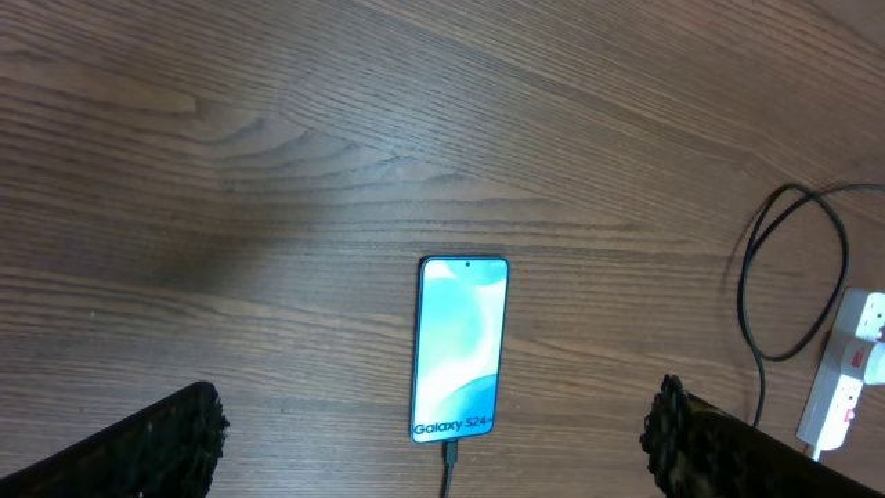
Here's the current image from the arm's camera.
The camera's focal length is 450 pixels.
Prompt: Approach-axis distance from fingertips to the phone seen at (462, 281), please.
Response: 9.4 inches

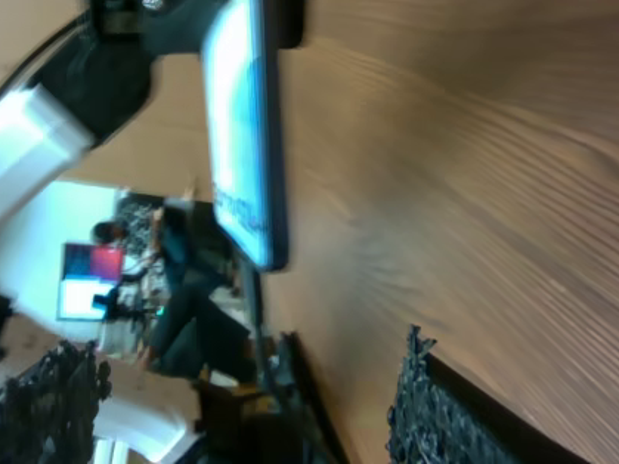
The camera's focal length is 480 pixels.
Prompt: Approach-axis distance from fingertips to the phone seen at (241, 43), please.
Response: 1.9 inches

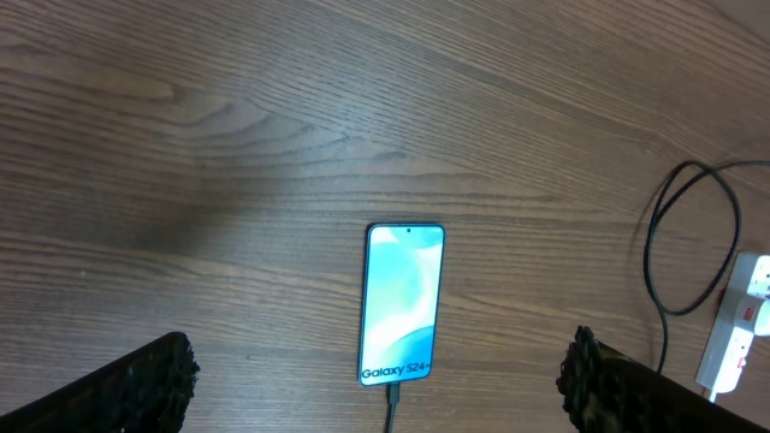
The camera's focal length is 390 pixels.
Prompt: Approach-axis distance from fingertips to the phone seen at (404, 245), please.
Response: 9.4 inches

